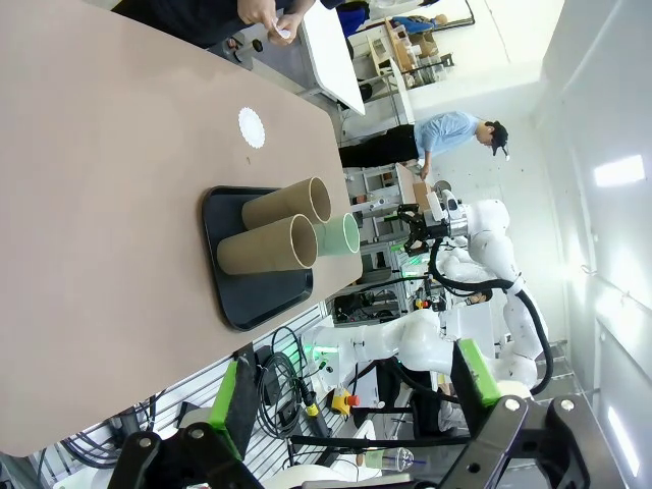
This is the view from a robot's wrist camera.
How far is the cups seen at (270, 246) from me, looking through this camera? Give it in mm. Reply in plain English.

Roughly 559 mm from the viewpoint.

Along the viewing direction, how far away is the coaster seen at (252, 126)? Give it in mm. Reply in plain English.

Around 783 mm.

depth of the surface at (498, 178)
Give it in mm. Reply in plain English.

It's roughly 4774 mm from the lens.

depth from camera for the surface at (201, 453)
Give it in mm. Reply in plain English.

It's about 88 mm away.

